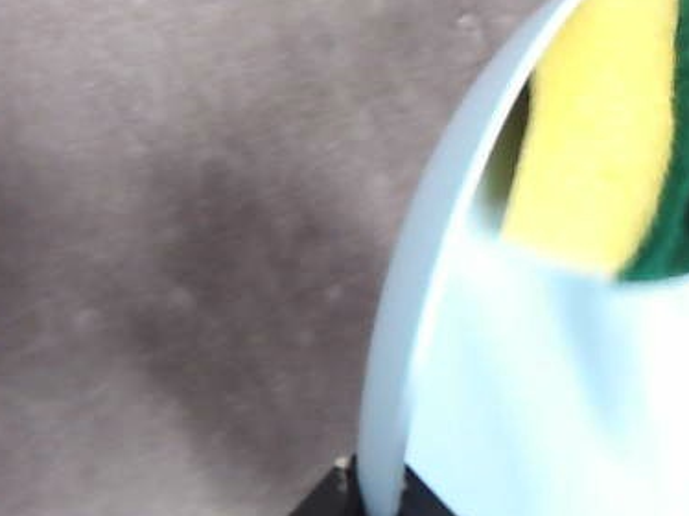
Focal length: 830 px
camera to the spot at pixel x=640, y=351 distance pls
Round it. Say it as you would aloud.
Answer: nineteen centimetres
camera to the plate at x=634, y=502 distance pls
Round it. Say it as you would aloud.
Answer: eighteen centimetres
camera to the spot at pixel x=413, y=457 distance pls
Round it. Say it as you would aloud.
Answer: fourteen centimetres
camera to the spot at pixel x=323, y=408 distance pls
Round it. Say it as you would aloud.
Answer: twenty-seven centimetres
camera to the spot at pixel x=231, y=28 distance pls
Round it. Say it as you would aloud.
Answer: thirty centimetres
